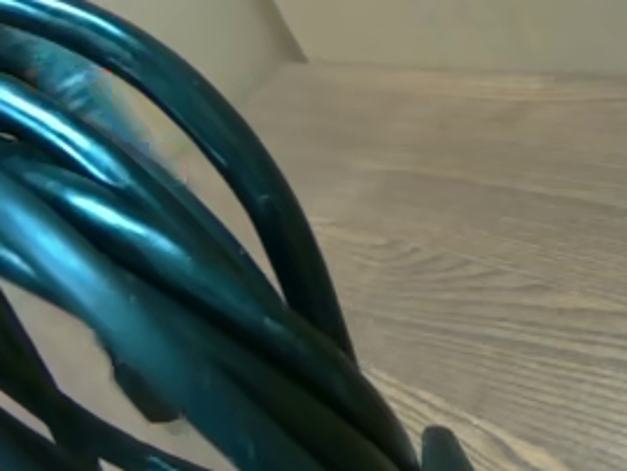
In camera coordinates, the point at <290, 26> has a depth of 42.9 in.
distance from the point at <290, 26> to the point at <618, 40> is roughly 21.0 in
Of the point at <427, 238> and the point at <248, 38>, the one with the larger depth is the point at <248, 38>.
When the point at <364, 301> and the point at <362, 434> are compared by distance to the camera, the closer is the point at <362, 434>.
